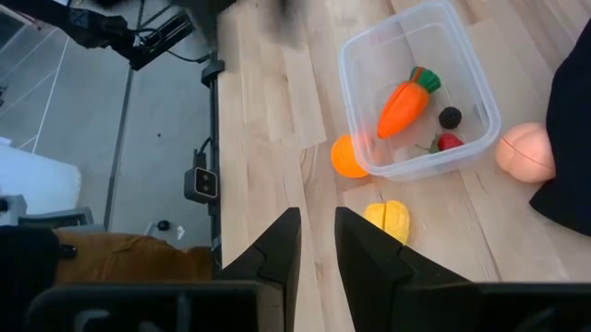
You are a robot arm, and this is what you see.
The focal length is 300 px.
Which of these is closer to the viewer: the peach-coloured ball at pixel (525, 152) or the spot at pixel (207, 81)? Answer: The peach-coloured ball at pixel (525, 152)
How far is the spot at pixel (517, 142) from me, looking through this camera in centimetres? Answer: 26.0 cm
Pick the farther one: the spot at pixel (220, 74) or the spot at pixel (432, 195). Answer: The spot at pixel (220, 74)
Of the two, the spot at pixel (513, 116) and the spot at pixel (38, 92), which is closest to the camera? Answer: The spot at pixel (513, 116)
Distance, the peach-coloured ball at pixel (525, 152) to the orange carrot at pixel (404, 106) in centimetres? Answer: 12.4 cm
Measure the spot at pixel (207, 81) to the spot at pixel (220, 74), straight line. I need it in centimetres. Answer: 3.3 cm
